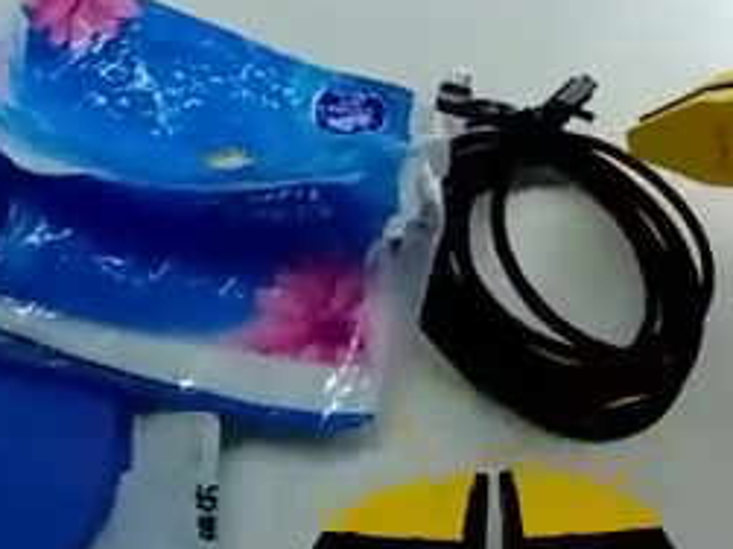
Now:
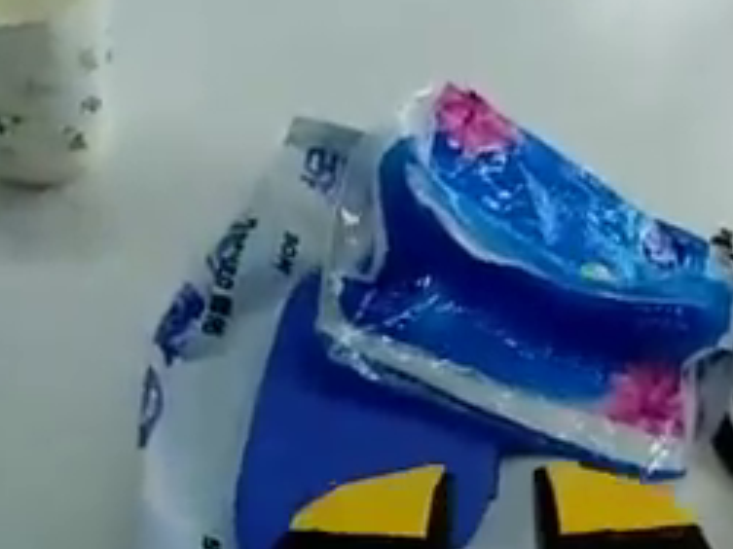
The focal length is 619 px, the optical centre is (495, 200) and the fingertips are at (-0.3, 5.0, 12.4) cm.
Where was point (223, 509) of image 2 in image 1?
out of view
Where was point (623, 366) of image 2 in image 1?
[273, 277]
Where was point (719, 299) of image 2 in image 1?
[379, 168]
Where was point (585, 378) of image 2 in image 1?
[217, 300]
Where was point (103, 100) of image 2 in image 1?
out of view
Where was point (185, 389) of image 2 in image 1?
out of view
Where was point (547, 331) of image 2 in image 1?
[162, 246]
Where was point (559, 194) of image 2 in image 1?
[188, 68]
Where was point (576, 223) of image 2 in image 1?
[212, 100]
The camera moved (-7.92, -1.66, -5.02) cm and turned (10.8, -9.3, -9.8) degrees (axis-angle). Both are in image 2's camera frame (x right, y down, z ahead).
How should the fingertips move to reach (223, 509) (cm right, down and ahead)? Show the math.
Match in image 1: out of view, so can't triangulate
Depth ≈ 13.8 cm
Right of the camera ≈ -7.2 cm
Down from the camera ≈ 8.2 cm
From the fingertips = (right, down, depth) − fingertips = (-7.2, 8.2, 13.8) − (-0.3, 5.0, 12.4) = (-6.9, 3.2, 1.4) cm
Between the fingers? no
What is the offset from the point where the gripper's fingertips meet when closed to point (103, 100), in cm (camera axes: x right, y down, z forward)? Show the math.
Match in image 1: out of view, so can't triangulate
Depth ≈ 18.5 cm
Right of the camera ≈ -13.9 cm
Down from the camera ≈ -3.5 cm
From the fingertips = (right, down, depth) − fingertips = (-13.9, -3.5, 18.5) − (-0.3, 5.0, 12.4) = (-13.6, -8.5, 6.1) cm
Between the fingers? no
